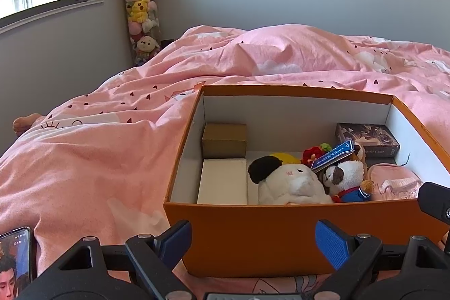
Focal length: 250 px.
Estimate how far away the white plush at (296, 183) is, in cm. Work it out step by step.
Physical span ~ 6.7 cm
Endpoints: (258, 185), (321, 183)
Span in the image = sqrt((321 - 258)**2 + (185 - 183)**2) = 63 px
Depth = focal length * physical span / span in the image = 250 * 6.7 / 63 = 26.6 cm
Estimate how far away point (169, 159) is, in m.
0.372
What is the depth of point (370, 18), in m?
1.654
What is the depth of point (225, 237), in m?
0.191
